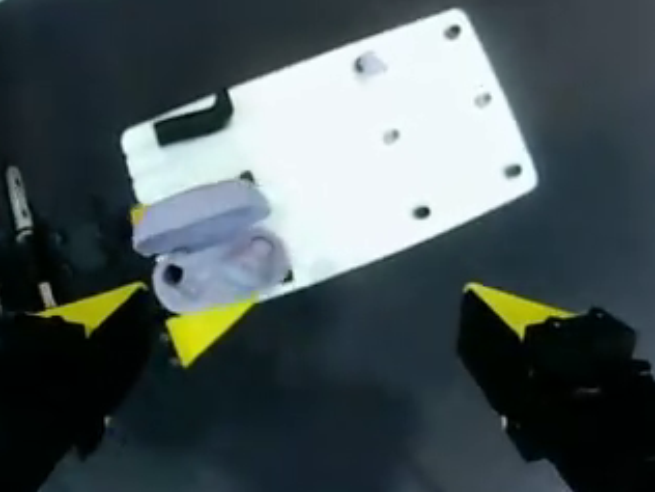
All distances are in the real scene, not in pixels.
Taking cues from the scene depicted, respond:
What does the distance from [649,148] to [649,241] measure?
0.085m

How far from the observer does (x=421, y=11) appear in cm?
31.2

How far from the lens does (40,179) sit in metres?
0.320

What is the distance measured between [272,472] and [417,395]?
0.135m

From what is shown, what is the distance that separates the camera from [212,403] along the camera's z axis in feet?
1.086

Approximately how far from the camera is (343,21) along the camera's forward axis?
31.3 cm

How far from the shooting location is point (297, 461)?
1.099ft

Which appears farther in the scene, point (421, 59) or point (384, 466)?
point (384, 466)

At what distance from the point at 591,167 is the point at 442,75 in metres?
0.153

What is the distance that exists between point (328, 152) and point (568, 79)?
21.7 centimetres

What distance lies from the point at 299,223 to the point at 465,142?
0.452 feet

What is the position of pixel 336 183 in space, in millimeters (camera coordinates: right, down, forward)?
(7, -45, 317)

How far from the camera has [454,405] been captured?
33.5 centimetres

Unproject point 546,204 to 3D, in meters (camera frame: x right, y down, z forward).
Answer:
(0.175, -0.026, 0.323)

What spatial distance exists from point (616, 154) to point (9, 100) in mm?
554

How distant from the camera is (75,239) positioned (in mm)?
161

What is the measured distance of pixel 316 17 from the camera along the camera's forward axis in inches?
12.31

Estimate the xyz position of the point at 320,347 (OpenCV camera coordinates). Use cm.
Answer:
(-0.5, 7.8, 33.0)

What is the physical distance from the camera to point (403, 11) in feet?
1.024
